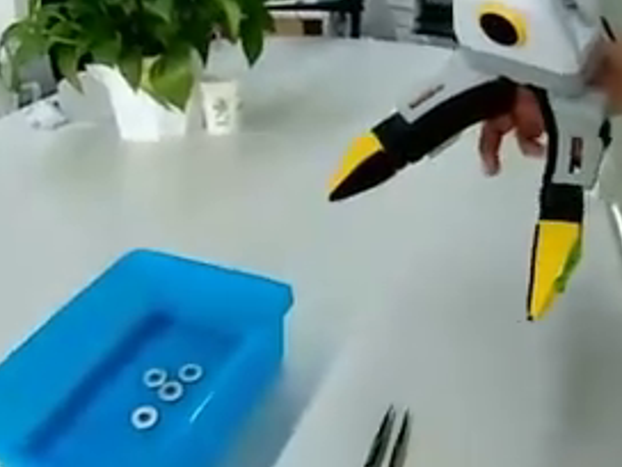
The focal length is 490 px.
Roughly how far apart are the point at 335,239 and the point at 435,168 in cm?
22.0

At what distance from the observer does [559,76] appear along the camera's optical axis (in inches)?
8.92

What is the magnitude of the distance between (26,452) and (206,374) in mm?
121

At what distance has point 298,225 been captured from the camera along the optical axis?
17.60 inches

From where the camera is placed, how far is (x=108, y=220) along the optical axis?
0.463 m

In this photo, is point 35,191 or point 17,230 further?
point 35,191

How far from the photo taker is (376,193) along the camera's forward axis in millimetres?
512

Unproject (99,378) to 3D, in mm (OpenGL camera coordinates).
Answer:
(-133, -88, -273)

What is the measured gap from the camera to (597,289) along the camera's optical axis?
0.371 m

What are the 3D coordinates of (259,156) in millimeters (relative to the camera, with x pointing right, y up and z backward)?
(-63, 98, -605)

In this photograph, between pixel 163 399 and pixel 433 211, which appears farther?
pixel 433 211

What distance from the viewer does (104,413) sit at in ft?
0.822

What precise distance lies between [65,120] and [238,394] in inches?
31.01

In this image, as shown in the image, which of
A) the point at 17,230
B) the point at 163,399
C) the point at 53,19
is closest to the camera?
the point at 163,399

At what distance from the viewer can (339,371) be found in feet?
0.950

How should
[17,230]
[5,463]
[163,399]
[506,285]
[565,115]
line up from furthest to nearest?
[17,230], [506,285], [163,399], [565,115], [5,463]

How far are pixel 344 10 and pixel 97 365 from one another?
68.02 inches

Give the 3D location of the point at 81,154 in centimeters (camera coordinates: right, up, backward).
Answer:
(-33.3, 12.8, -65.3)

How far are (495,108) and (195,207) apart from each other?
1.013 ft

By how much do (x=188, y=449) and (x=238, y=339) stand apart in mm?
113

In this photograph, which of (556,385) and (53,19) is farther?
(53,19)

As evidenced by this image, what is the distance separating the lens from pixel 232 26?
56.1 centimetres

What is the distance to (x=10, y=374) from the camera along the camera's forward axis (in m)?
0.218
